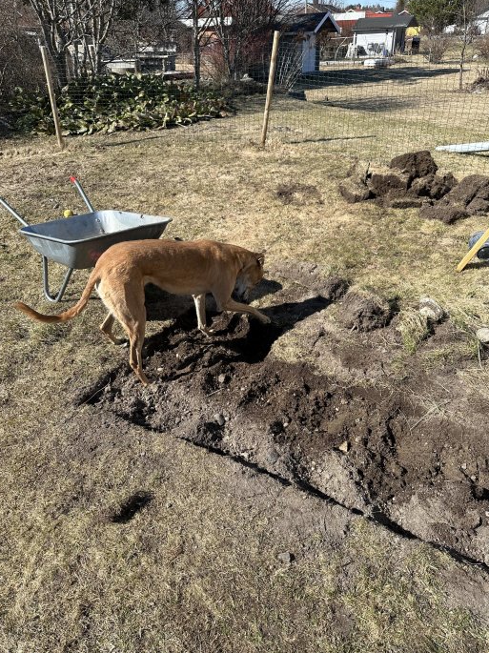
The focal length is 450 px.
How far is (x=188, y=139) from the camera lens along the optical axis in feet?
40.3

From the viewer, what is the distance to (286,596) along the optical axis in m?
2.35

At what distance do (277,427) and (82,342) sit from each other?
2.15 m

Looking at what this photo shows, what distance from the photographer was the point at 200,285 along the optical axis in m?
4.23

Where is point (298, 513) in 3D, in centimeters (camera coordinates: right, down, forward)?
(33, 115, 273)

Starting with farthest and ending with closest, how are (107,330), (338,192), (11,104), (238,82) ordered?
(238,82) → (11,104) → (338,192) → (107,330)

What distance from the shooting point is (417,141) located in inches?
453

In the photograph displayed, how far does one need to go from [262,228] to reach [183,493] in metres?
4.75

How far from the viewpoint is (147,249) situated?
382 centimetres

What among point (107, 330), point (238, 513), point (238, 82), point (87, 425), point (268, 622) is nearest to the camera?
point (268, 622)

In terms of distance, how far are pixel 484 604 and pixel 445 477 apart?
91cm

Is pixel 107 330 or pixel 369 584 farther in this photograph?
pixel 107 330

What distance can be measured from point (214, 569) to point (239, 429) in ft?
3.87

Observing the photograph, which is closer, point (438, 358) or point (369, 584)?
point (369, 584)

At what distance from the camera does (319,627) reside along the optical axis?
2212 mm

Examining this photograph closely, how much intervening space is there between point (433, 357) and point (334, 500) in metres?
1.79

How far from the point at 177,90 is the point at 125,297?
14.3 metres

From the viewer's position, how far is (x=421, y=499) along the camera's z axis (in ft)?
9.60

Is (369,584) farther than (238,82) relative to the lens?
No

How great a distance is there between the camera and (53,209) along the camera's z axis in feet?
26.0

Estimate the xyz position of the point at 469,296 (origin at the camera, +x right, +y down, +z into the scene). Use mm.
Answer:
(2455, -322, 4875)

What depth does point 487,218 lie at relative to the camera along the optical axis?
682cm

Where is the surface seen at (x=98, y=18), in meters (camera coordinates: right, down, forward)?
(-5.27, -11.13, 16.12)
